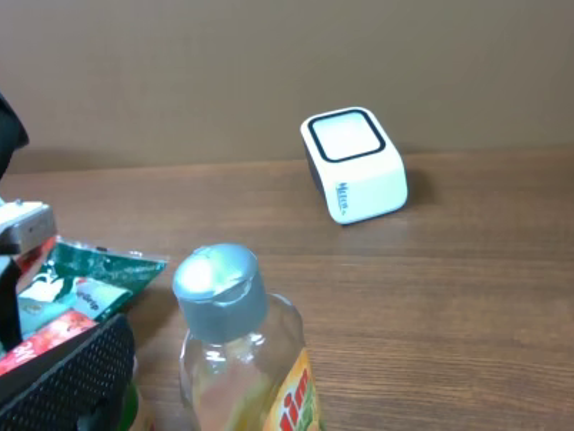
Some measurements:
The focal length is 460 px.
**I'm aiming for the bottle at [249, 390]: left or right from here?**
Left.

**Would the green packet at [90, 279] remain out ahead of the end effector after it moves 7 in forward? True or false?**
True.

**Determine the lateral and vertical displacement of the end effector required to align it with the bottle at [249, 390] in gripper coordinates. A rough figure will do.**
0.04 m to the left, then 0.08 m down.

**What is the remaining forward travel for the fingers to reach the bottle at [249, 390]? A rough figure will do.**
Approx. 0.05 m.

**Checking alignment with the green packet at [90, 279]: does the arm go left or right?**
Left.

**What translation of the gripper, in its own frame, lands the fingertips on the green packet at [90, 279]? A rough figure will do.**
0.22 m to the left, then 0.17 m down, then 0.24 m forward.

